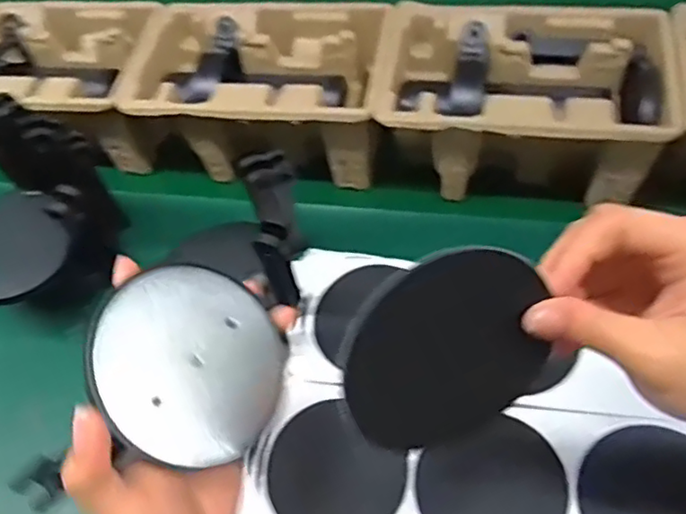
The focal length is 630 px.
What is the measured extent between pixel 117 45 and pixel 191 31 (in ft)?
0.243

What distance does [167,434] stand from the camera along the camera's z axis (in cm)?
27.8

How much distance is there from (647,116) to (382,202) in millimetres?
227

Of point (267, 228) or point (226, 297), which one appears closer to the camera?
point (226, 297)

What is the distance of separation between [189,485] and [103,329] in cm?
8.6

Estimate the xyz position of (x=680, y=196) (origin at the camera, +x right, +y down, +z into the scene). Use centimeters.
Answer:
(28.5, -4.9, 53.7)

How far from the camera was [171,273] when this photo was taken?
306mm

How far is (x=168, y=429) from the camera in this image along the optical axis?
0.917ft

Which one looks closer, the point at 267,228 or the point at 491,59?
the point at 267,228

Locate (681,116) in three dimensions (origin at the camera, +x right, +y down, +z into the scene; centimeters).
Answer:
(24.3, -10.0, 46.0)

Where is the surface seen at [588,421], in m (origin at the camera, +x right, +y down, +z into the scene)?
(0.159, 0.108, 0.405)

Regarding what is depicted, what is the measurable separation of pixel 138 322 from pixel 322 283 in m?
0.224

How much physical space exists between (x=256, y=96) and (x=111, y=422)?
338 mm

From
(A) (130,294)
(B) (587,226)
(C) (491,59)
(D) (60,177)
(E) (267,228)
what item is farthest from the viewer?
(C) (491,59)

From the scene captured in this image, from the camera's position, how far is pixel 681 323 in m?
0.253

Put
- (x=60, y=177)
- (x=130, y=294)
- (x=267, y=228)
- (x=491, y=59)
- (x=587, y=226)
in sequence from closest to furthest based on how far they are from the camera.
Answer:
(x=587, y=226) < (x=130, y=294) < (x=267, y=228) < (x=60, y=177) < (x=491, y=59)

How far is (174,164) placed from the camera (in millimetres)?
636

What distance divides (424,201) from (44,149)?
1.050ft

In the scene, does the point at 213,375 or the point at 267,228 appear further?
the point at 267,228

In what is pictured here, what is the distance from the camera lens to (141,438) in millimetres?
269

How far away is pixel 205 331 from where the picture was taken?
307 millimetres

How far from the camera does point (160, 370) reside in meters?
0.288

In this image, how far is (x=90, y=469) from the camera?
24.1 cm
